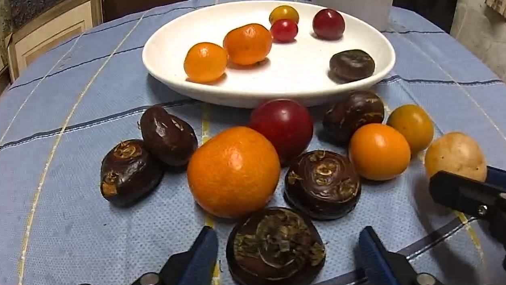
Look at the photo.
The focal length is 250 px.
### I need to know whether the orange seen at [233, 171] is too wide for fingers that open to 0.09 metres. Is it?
No

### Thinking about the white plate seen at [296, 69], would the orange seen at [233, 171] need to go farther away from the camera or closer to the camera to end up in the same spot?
Farther

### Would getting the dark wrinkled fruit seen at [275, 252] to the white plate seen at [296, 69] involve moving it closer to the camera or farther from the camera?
Farther

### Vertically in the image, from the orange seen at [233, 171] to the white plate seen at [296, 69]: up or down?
Up

